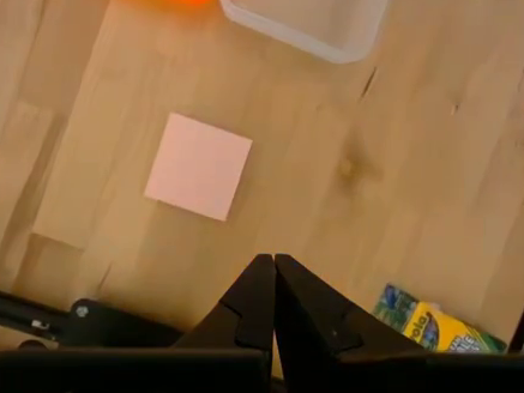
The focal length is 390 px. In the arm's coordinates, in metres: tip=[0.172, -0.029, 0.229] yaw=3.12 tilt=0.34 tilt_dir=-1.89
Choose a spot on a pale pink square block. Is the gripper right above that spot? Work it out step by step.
Pale pink square block: pixel (200, 159)
Where the gripper would land: (221, 221)
Offset right in the image ≈ -0.018 m
Offset up in the image ≈ 0.056 m
Image right, in the arm's axes = (cos(yaw), sin(yaw)) = (cos(3.12), sin(3.12)) = (-1.000, 0.022)
Image up, in the arm's axes = (-sin(yaw), cos(yaw)) = (-0.022, -1.000)
Move = offset right × image right + offset up × image up = -0.018 × (-1.000, 0.022) + 0.056 × (-0.022, -1.000) = (0.017, -0.056) m
Goal = tip + move = (0.172, -0.029) + (0.017, -0.056) = (0.189, -0.085) m
Length of the move = √(0.017² + (-0.056)²) = 0.059 m
Lined up (within 0.02 m)? 0.059 ≥ 0.02, so no
